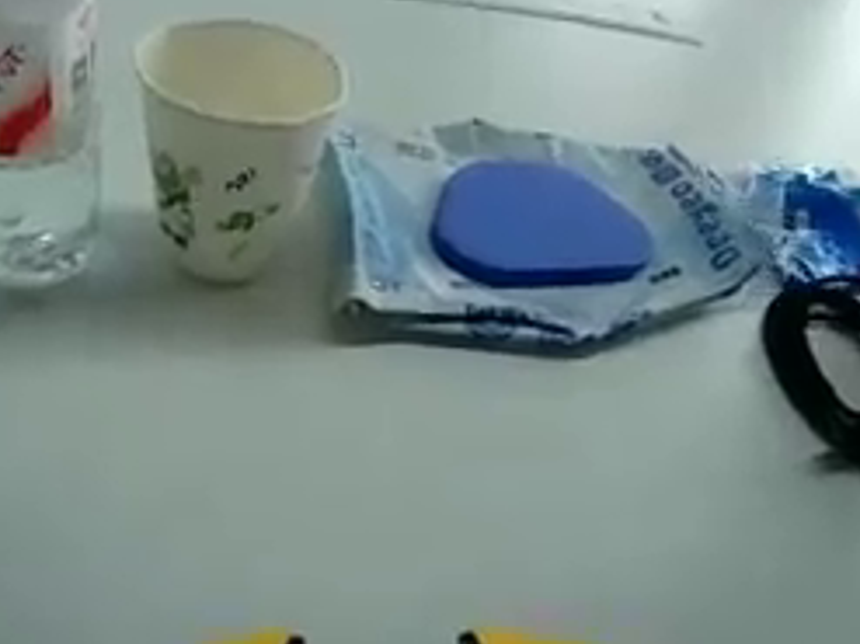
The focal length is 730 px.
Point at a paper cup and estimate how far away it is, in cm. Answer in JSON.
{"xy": [241, 95], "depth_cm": 26.8}
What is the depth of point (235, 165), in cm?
22.8
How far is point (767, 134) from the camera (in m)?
0.481
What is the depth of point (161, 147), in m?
0.233
